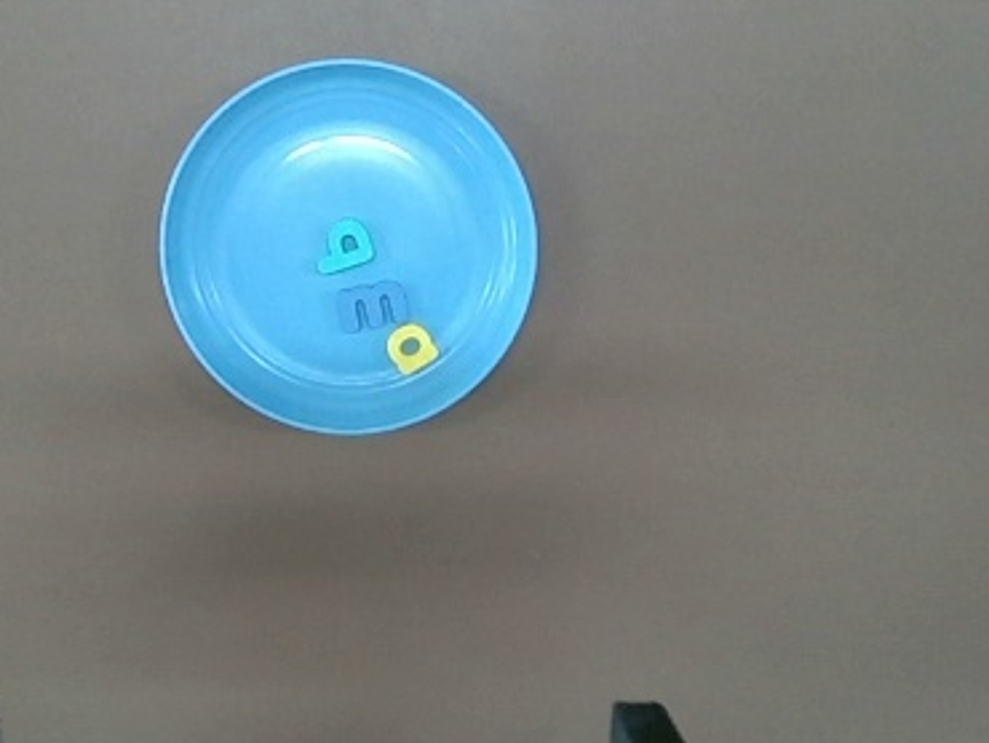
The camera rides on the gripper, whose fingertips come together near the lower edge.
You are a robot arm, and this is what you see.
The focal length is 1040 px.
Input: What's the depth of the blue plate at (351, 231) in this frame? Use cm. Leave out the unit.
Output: 55.5
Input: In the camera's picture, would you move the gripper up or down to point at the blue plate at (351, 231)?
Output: up
